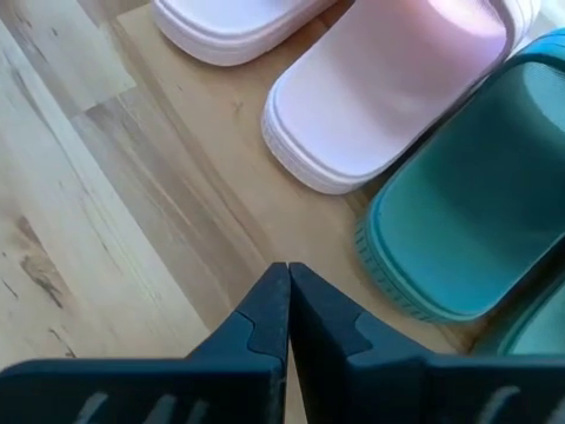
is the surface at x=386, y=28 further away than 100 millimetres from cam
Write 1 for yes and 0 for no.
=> 1
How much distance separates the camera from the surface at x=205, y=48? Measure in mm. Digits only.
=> 211
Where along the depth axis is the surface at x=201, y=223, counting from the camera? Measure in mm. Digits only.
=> 200
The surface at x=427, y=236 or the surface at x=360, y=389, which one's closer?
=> surface at x=360, y=389
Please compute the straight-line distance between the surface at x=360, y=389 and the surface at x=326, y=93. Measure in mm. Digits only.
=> 182
